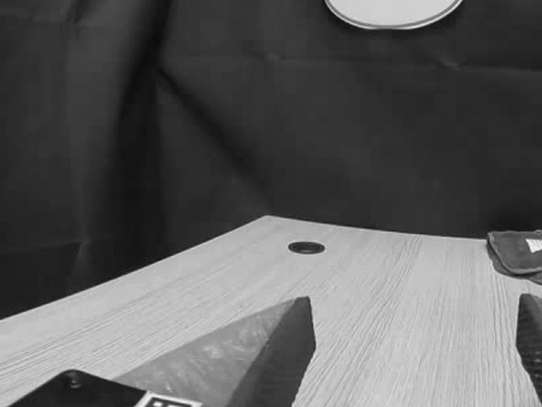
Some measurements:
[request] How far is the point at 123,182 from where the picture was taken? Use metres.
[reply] 0.783 m
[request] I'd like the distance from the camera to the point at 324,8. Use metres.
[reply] 0.663 m
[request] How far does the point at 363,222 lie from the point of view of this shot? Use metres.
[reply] 0.730 m
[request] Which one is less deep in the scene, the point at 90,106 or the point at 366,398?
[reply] the point at 366,398
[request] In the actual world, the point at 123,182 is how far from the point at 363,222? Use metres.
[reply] 0.448 m
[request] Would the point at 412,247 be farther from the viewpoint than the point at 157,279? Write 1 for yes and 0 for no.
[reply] 1
